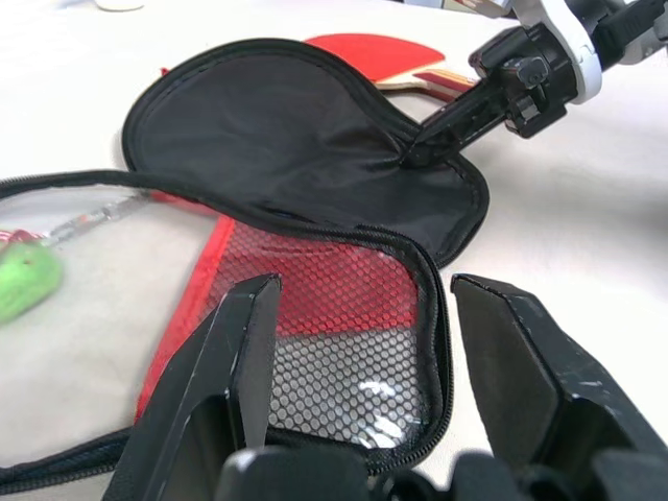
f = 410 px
Which is nearest the camera out of the spot at (525, 243) and the spot at (115, 350)? Use a full sentence. Comparing the spot at (525, 243) with the spot at (115, 350), the nearer to the camera is the spot at (115, 350).
Guess how far the spot at (492, 442) is from the lens. (in metres) Use a full sentence. The estimated depth of the spot at (492, 442) from the camera is 0.080 metres.
From the camera's point of view, is the spot at (54, 400) more than 0.11 metres away? Write 1 for yes and 0 for no. 1
What distance separates the spot at (384, 292) from the camera in metres? Use a full sentence. The camera sees the spot at (384, 292) at a depth of 0.201 metres.
What distance is the spot at (607, 203) from the camera at in metres? Use a full sentence. As far as I can tell, the spot at (607, 203) is 0.281 metres from the camera.
the depth at the spot at (375, 138) in metres? Use a full sentence. The z-distance from the camera to the spot at (375, 138) is 0.301 metres.
